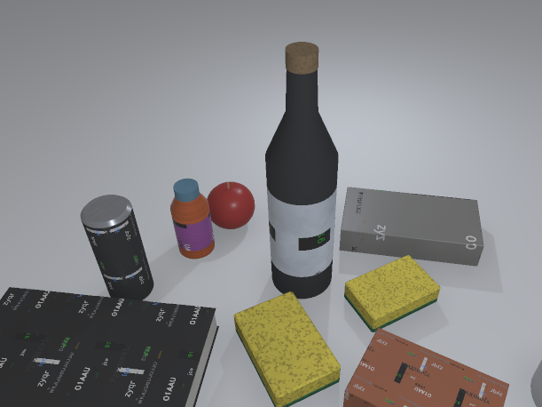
the sponge near (391,292) range from camera (inches): 23
the bottle near (192,219) range from camera (inches): 25
the spot at (365,179) range from camera (inches): 31
